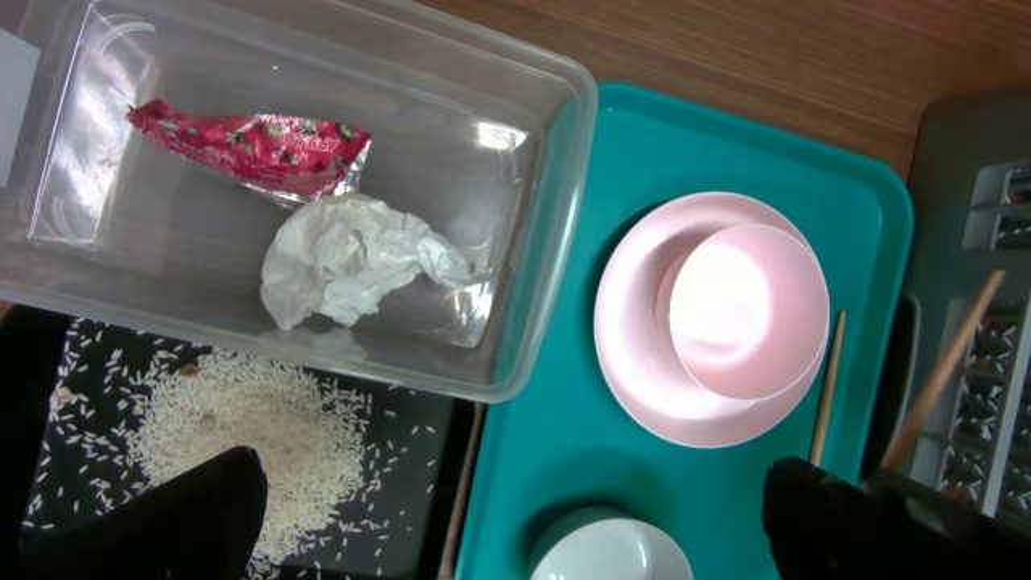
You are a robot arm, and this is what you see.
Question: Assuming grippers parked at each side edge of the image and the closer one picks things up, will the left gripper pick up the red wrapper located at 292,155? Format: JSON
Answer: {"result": "yes"}

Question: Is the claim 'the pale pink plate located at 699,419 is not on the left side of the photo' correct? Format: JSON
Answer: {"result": "yes"}

